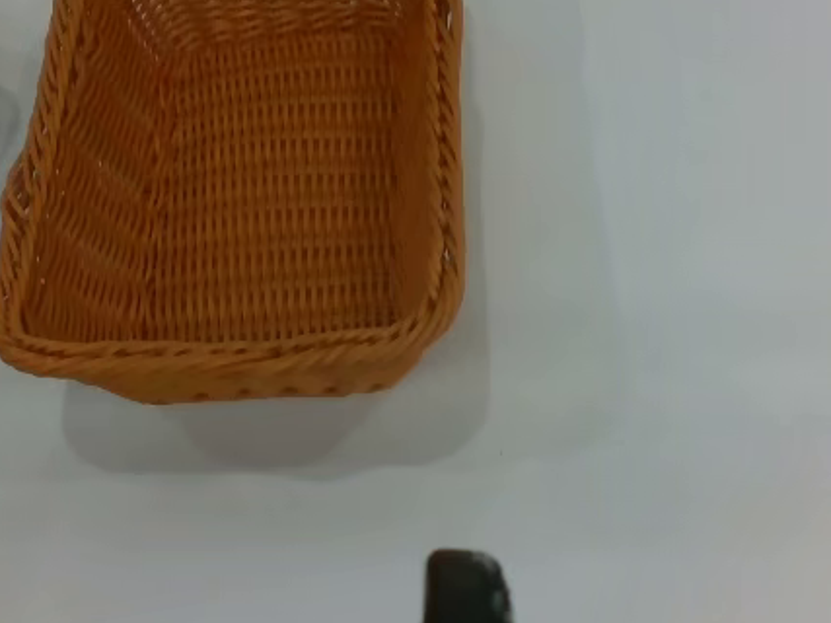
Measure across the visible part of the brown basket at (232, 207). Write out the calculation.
True span ≈ 18.7 cm
Edge pixels: (35, 109), (458, 142)
Span in the image = √((458 − 35)² + (142 − 109)²) = 424 px
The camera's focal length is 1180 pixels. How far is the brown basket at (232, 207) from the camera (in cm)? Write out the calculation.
Depth = focal length × true span ÷ span in the image = 1180 × 18.7 ÷ 424 = 52.0 cm
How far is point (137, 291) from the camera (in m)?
0.552
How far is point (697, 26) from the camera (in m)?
0.597
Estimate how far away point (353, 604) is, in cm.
47.4
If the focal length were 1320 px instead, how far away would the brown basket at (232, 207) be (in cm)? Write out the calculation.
Depth = focal length × true span ÷ span in the image = 1320 × 18.7 ÷ 424 = 58.2 cm
